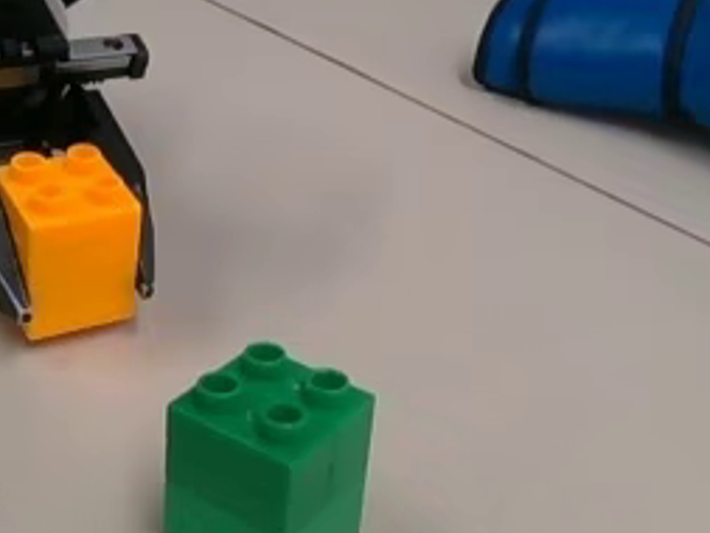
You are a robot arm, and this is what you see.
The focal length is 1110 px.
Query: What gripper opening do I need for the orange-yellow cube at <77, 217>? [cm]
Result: 3.3
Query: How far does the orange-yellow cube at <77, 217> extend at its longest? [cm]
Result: 4.9
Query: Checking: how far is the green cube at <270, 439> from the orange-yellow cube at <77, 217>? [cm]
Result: 10.4
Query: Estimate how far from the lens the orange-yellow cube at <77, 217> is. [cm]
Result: 29.2
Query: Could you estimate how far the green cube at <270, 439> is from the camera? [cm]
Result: 21.3
